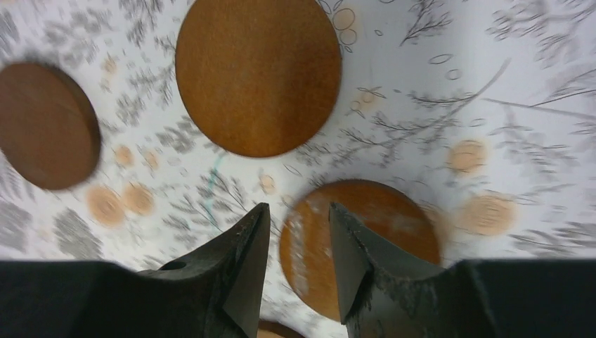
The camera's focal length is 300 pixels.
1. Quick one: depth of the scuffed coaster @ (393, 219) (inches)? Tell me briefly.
The distance between the lens and the scuffed coaster @ (393, 219) is 7 inches.
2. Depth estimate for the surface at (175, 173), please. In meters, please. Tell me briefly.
The camera sees the surface at (175, 173) at a depth of 0.24 meters.
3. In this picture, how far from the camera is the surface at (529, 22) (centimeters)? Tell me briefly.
In camera coordinates, the surface at (529, 22) has a depth of 15 centimeters.
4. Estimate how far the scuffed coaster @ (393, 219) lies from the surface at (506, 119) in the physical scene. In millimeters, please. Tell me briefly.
The estimated distance from the scuffed coaster @ (393, 219) to the surface at (506, 119) is 84 millimeters.
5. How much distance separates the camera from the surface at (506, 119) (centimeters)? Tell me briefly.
The surface at (506, 119) lies at roughly 17 centimeters from the camera.
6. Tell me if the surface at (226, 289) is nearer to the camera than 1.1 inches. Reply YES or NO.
NO
